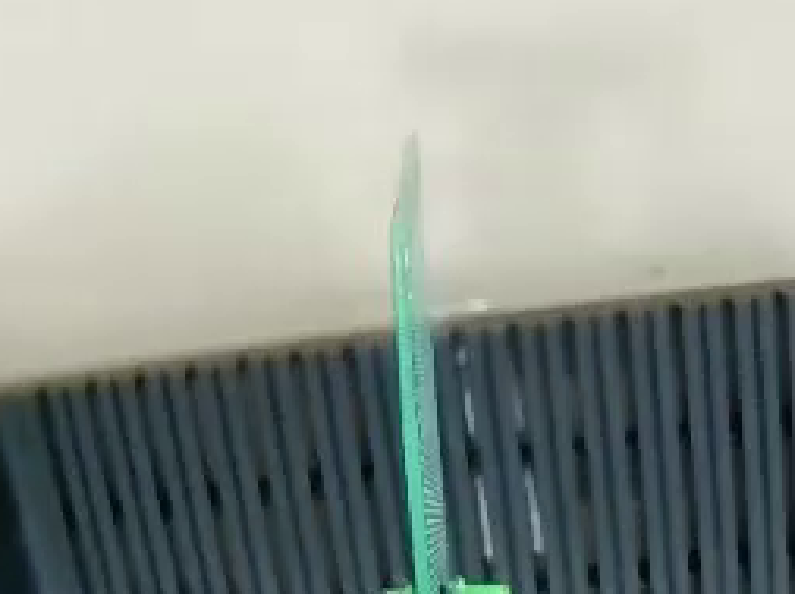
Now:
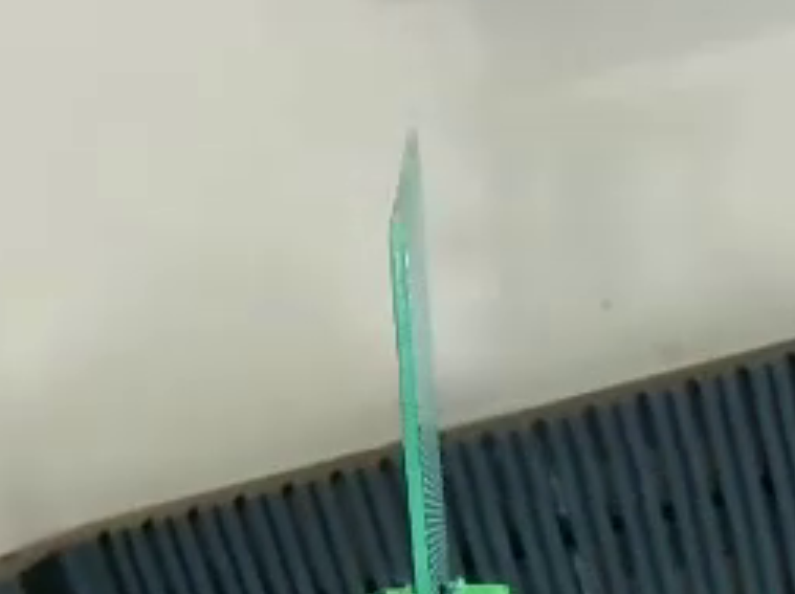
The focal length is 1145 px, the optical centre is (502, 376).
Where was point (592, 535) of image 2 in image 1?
[551, 454]
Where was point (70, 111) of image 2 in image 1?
out of view
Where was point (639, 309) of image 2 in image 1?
[629, 226]
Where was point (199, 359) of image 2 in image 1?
[165, 220]
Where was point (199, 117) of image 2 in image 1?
out of view
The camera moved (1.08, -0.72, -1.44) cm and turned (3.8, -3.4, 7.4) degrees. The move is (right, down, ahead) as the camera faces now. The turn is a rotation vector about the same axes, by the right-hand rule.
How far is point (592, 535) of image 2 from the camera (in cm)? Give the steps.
Match in image 1: (551, 454)
Lens distortion: small
Without the rotation = (551, 454) rotated by (-3.8, 3.4, -7.4) degrees = (634, 520)
Parallax in x = 634 - 592 = 42 px
Pixels from centre = 634 - 502 = 132 px
Depth = (focal length · move right - pixels from centre · move ahead) / parallax = (1145 · 1.08 - 132 · (-1.44)) / 42 = (1236.6 - (-190.08)) / 42 = 1426.68 / 42 = 34.0 cm
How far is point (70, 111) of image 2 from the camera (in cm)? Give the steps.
Match in image 1: out of view, so can't triangulate
Depth ≈ 34.1 cm
